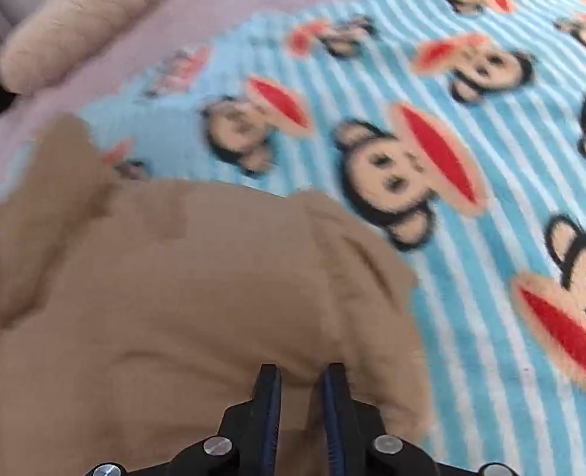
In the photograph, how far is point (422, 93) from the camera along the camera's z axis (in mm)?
201

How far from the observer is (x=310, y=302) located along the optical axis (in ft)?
0.427

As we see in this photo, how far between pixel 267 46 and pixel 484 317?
25.6 cm

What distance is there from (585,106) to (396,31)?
14.7cm

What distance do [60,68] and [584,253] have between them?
632 mm

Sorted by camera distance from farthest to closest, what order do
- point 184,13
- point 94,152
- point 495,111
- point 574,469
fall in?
point 184,13, point 94,152, point 495,111, point 574,469

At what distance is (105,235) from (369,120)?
162mm

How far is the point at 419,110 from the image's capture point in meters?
0.195

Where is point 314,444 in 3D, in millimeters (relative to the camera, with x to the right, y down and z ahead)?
(7, 70, 109)

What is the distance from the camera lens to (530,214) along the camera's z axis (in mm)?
147

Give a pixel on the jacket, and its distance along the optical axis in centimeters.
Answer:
(132, 325), 13.7 centimeters

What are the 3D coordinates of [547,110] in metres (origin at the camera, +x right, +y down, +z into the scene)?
(0.145, -0.080, 0.164)

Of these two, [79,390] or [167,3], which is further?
[167,3]

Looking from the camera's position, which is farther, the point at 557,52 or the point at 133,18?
the point at 133,18

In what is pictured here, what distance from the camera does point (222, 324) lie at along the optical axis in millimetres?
130

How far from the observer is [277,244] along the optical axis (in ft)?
0.475

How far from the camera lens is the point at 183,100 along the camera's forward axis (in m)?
0.270

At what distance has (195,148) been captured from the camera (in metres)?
0.237
